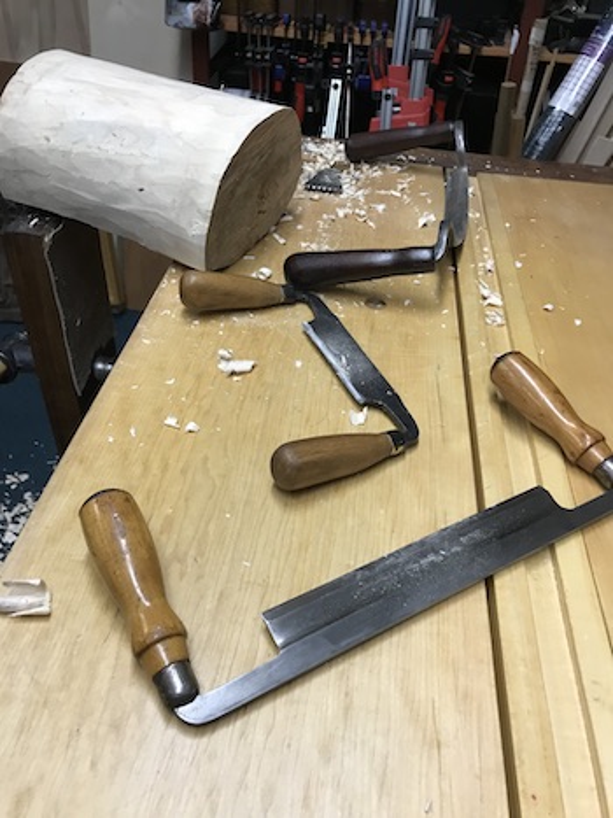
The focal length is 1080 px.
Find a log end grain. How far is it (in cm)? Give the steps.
Location: (254, 188)
Endpoints: (214, 268), (293, 111)
Apparent span = √((293 − 214)² + (268 − 111)²) = 176 px
Actual span ≈ 15.4 cm
Depth = focal length × actual span ÷ apparent span = 1080 × 15.4 ÷ 176 = 94.5 cm
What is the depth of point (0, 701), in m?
0.623
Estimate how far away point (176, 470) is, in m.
0.746
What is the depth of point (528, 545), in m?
0.708
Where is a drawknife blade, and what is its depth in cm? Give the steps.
Location: (356, 366)
Endpoints: (298, 296), (415, 440)
Apparent span = √((415 − 298)² + (440 − 296)²) = 186 px
Actual span ≈ 14.3 cm
Depth = focal length × actual span ÷ apparent span = 1080 × 14.3 ÷ 186 = 83.0 cm
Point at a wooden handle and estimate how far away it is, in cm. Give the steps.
Location: (137, 584)
Endpoints: (100, 493), (183, 701)
Apparent span = √((183 − 100)² + (701 − 493)²) = 224 px
Actual span ≈ 13.6 cm
Depth = focal length × actual span ÷ apparent span = 1080 × 13.6 ÷ 224 = 65.6 cm
